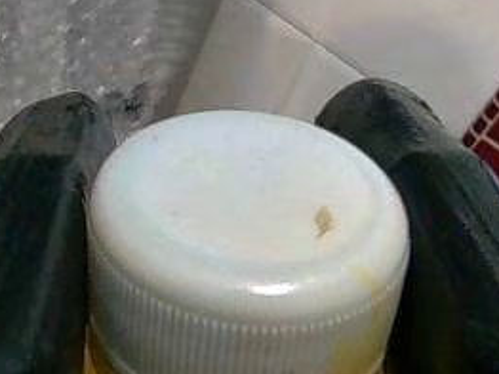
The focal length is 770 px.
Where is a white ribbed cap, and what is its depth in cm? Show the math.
Pixel: (248, 235)
Endpoints: (90, 268), (404, 268)
Apparent span = 404 - 90 = 314 px
True span ≈ 2.7 cm
Distance from the camera = focal length × true span / apparent span = 770 × 2.7 / 314 = 6.6 cm
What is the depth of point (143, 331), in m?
0.065
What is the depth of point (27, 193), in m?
0.069
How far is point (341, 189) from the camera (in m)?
0.070
